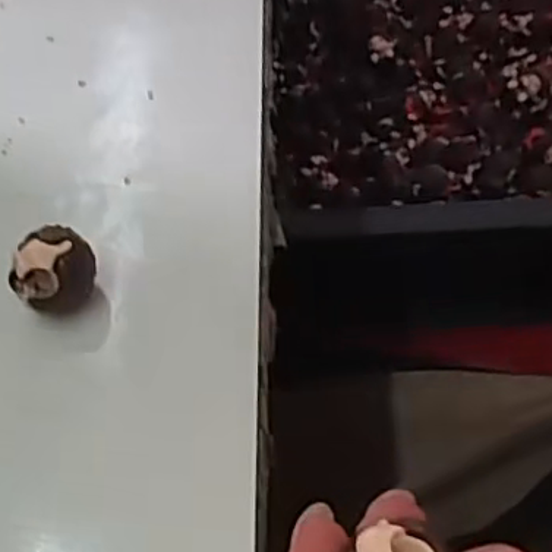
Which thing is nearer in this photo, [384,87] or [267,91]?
[267,91]

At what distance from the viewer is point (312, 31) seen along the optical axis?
716 millimetres

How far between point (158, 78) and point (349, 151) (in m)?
0.37

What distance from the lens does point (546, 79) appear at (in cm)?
66.2

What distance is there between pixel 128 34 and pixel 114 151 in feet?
0.18

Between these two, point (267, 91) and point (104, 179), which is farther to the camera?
point (267, 91)

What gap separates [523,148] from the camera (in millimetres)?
648

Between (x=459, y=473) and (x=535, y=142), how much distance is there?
11.76 inches

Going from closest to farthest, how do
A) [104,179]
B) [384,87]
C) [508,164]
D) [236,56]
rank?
[104,179]
[236,56]
[508,164]
[384,87]

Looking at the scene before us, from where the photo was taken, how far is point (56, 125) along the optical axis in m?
0.29

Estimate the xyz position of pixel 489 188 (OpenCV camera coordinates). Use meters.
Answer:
(0.149, -0.062, 0.628)

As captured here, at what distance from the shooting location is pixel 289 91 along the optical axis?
674mm

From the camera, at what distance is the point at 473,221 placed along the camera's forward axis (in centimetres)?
49.9

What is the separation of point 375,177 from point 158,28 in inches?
13.04

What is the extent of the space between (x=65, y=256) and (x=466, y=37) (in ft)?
1.89

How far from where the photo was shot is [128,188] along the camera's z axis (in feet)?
0.91

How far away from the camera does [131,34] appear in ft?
1.03

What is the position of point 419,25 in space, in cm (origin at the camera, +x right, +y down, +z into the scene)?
(11.9, -21.2, 74.4)

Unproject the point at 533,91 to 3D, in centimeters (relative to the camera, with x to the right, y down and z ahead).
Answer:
(18.3, -13.3, 64.5)

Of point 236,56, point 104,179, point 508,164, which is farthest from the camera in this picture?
point 508,164

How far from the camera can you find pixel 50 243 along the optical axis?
233 millimetres

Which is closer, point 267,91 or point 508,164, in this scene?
point 267,91

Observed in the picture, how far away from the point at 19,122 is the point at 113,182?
45 mm
